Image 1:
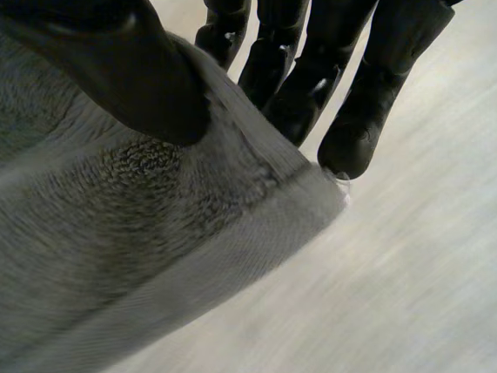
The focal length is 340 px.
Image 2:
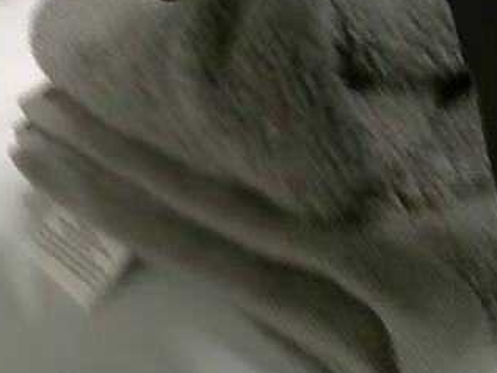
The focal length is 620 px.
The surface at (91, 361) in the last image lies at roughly 27.4 cm from the camera.
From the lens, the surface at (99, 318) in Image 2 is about 29.1 cm away.
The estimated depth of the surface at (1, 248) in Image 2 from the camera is 32.4 cm.
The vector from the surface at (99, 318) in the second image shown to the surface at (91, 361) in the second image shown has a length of 2.3 cm.
